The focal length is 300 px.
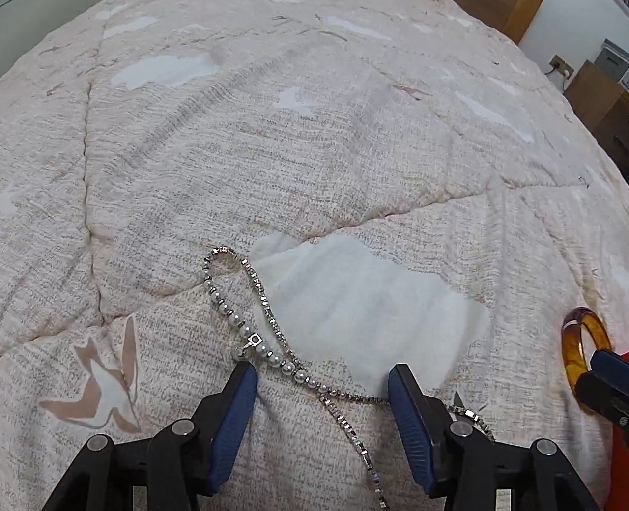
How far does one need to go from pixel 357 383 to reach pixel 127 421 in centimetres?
8.7

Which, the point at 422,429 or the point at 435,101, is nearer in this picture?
the point at 422,429

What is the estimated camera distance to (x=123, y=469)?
0.057 meters

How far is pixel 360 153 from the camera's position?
0.176m

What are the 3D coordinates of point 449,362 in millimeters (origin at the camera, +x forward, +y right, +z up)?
(113, 57, -44)

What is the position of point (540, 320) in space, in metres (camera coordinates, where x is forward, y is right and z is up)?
(0.140, 0.134, -0.034)

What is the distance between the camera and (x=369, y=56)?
1.018 feet

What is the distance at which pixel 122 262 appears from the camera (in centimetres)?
11.1

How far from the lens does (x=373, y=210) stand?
15.2 cm

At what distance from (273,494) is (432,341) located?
0.087 metres

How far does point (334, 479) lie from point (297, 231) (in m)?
0.103

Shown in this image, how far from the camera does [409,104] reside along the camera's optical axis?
0.243 m

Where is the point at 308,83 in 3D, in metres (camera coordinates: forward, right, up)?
(0.219, -0.006, 0.141)

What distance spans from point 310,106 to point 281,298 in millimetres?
145

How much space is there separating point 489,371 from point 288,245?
0.355ft

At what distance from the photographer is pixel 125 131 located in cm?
15.6

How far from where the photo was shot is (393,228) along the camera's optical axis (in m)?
0.149

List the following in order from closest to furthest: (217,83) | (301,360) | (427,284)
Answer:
(301,360) → (427,284) → (217,83)

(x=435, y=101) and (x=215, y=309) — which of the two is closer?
(x=215, y=309)

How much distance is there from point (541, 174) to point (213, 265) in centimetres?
33.5

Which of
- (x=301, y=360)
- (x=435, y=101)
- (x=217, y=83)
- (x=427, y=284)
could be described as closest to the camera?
(x=301, y=360)

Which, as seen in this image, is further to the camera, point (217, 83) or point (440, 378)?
point (217, 83)

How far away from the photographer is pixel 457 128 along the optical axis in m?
0.244
